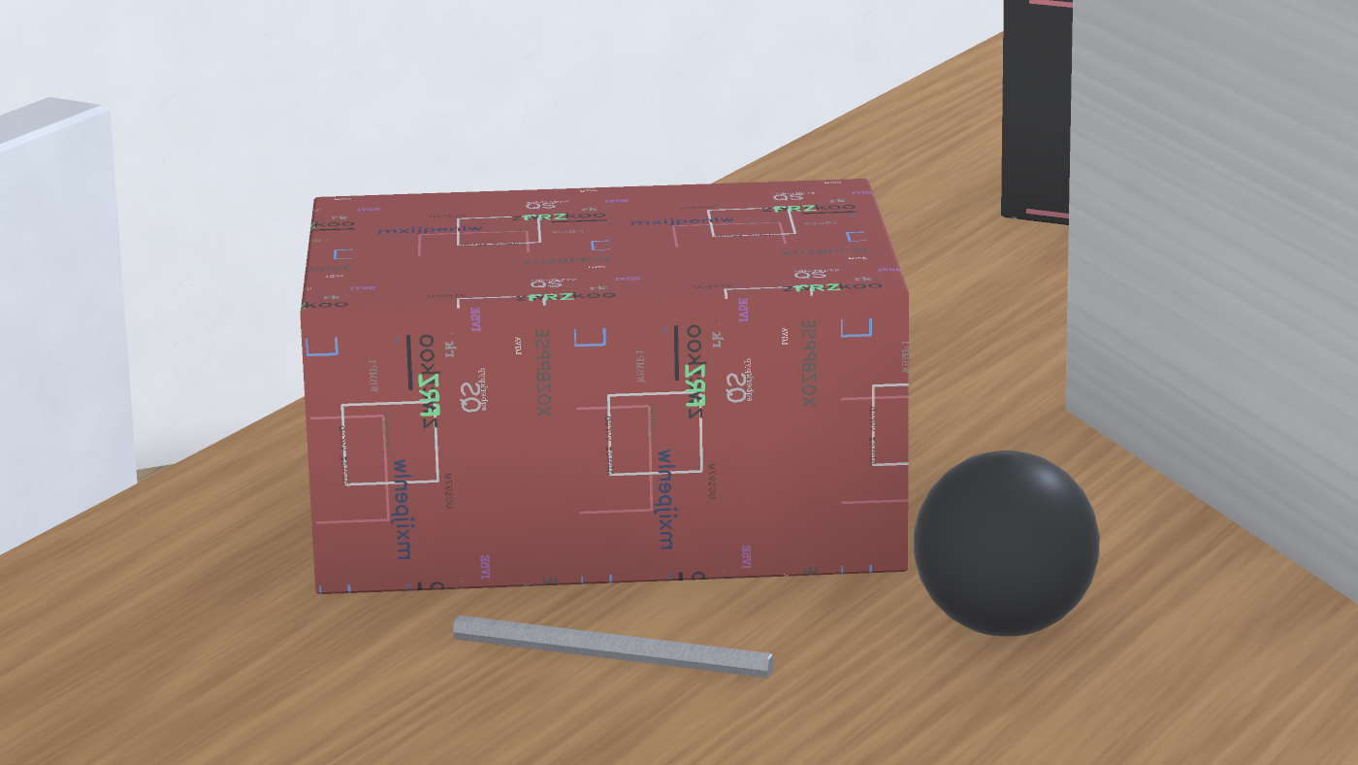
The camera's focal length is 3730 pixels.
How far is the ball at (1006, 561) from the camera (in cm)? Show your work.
Real size ≈ 3.9 cm
Opposite edges: (1006, 450), (1006, 636)
Size in the image = 636 - 450 = 186 px
Distance = focal length · real size / size in the image = 3730 · 3.9 / 186 = 78.2 cm
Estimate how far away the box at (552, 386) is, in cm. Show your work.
Real size ≈ 13.2 cm
Opposite edges: (305, 396), (908, 372)
Size in the image = √((908 - 305)² + (396 - 372)²) = 603 px
Distance = focal length · real size / size in the image = 3730 · 13.2 / 603 = 81.7 cm
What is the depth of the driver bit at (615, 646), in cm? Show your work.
Real size ≈ 7.2 cm
Opposite edges: (453, 627), (772, 666)
Size in the image = √((772 - 453)² + (666 - 627)²) = 321 px
Distance = focal length · real size / size in the image = 3730 · 7.2 / 321 = 83.7 cm
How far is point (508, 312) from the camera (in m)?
0.809
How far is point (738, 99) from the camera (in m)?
3.471
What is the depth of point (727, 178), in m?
1.125
